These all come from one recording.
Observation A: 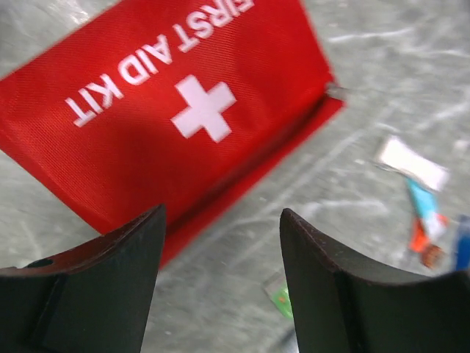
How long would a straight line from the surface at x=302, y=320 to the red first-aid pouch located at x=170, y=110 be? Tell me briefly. I'd say 4.6 in.
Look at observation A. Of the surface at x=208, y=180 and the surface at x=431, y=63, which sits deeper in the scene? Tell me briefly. The surface at x=431, y=63 sits farther back.
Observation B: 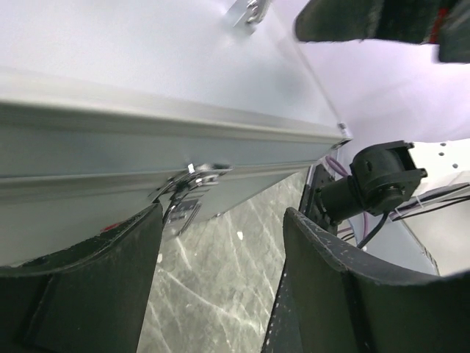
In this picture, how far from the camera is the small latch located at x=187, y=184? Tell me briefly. Depth: 5.6 in.
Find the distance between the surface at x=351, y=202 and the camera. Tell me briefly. I'd estimate 16.9 in.
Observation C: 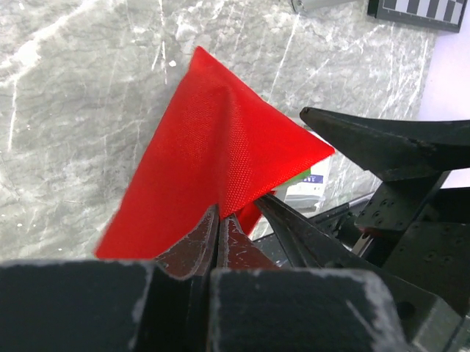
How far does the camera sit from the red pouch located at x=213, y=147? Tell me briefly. Roughly 6.5 in from the viewpoint.
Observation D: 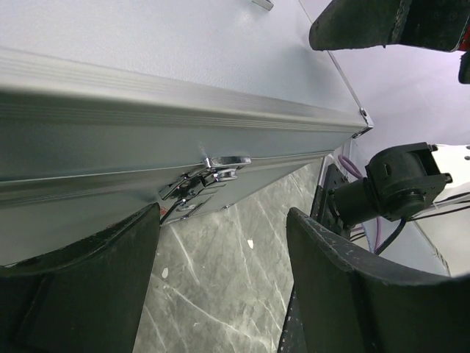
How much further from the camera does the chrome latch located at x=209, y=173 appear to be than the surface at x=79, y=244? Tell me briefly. 1.5 in more distance.
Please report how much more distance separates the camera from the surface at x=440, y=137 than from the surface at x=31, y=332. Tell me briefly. Roughly 22.5 in.
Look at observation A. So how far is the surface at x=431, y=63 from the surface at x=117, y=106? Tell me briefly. Best guess: 10.4 in.
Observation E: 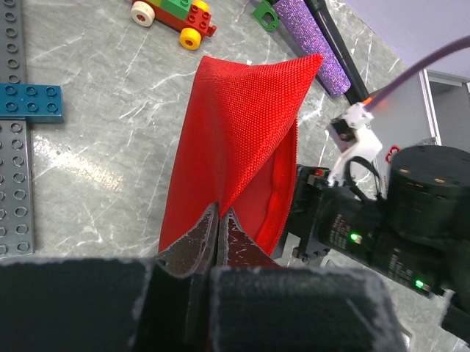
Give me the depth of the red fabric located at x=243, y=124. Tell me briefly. The camera is 5.2 in from the red fabric located at x=243, y=124.
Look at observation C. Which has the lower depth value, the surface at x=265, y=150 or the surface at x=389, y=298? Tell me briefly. That's the surface at x=389, y=298.
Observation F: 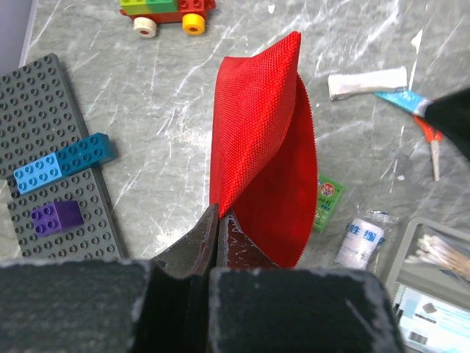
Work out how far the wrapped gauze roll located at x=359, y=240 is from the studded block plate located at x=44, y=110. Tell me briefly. Straight line: 16.3 in.
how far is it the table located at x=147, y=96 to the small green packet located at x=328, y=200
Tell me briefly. Somewhere around 10.3 in.
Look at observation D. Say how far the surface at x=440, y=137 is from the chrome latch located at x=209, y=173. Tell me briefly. Roughly 27.3 in.
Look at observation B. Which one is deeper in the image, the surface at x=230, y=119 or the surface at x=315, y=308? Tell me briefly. The surface at x=230, y=119 is the more distant one.
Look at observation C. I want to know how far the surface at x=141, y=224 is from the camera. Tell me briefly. The depth is 7.4 in.
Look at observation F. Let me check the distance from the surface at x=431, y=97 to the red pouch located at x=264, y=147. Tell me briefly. Roughly 12.1 in in a straight line.
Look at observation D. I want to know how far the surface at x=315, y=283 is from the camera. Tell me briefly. Roughly 3.7 in.
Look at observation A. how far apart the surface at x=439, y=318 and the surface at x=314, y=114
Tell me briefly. ~6.5 in
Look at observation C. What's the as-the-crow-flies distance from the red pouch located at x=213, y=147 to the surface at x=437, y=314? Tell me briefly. approx 4.9 in
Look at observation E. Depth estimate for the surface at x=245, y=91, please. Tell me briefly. The camera is 5.4 in from the surface at x=245, y=91.
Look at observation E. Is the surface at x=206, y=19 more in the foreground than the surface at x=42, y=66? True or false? false
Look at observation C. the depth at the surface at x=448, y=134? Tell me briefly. That's 5.7 in.
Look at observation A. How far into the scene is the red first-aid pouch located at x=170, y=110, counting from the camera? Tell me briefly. 6.0 in.
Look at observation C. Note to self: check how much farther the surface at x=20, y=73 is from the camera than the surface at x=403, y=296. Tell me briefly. The surface at x=20, y=73 is farther by 4.6 in.
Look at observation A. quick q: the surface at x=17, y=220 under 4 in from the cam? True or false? false
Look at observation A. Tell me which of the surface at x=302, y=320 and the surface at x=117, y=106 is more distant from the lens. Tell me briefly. The farther one is the surface at x=117, y=106.
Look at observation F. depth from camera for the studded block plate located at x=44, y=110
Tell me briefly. I'd estimate 14.5 in.
